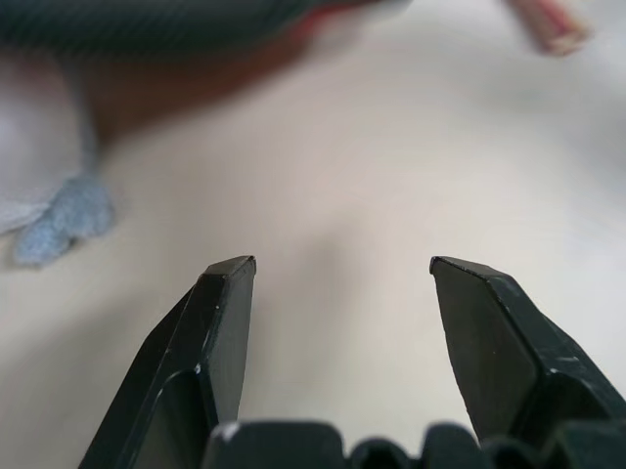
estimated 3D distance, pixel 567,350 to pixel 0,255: 18 centimetres
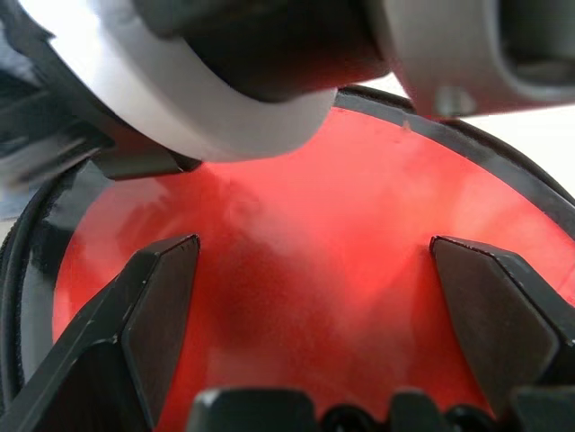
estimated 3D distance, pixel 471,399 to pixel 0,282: 13 centimetres
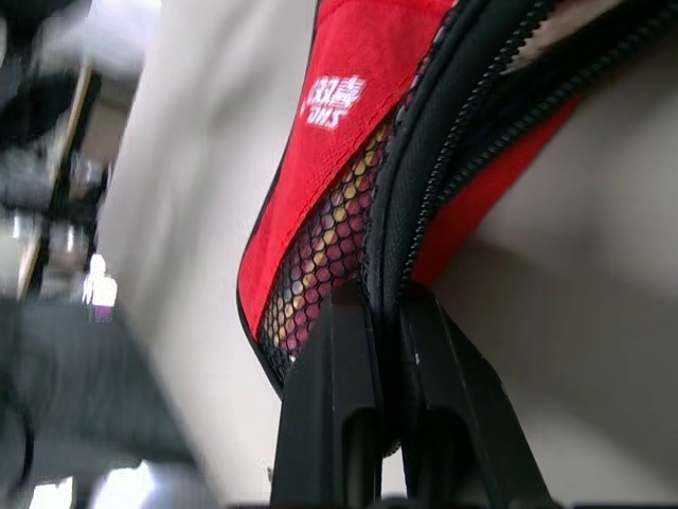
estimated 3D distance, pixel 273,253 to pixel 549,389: 8 centimetres
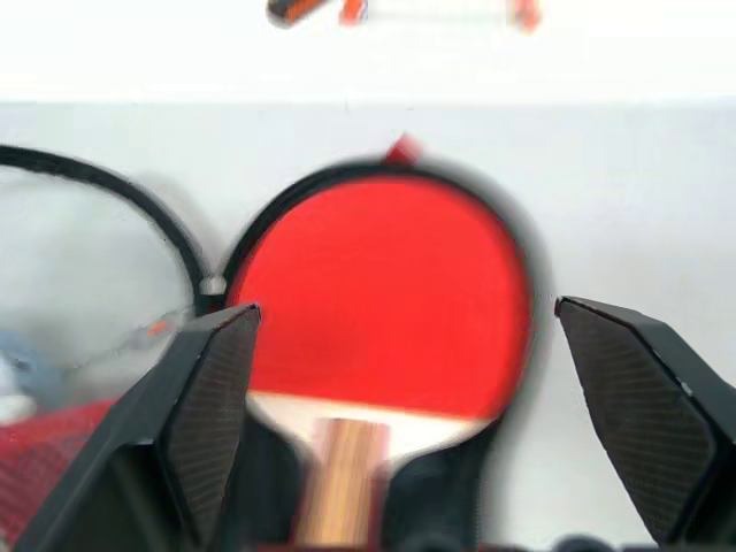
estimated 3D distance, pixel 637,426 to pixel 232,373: 7 centimetres
